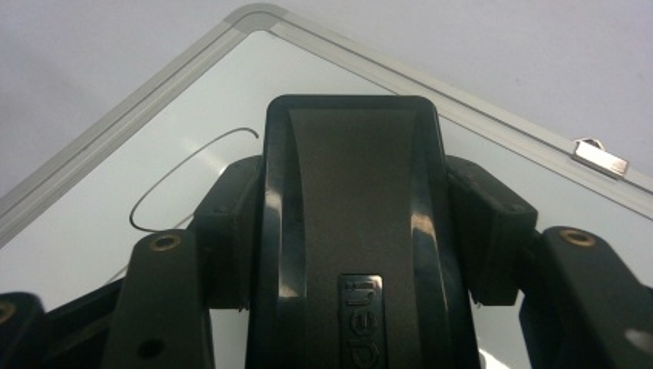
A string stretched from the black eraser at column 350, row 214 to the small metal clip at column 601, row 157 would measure 4.8 inches.
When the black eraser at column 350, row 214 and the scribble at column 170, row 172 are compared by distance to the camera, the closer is the black eraser.
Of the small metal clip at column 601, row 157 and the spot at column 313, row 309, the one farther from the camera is the small metal clip at column 601, row 157.
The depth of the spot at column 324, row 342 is 2.6 inches.
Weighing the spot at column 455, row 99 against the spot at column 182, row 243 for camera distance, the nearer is the spot at column 182, row 243.
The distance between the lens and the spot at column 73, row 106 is 6.5 inches.
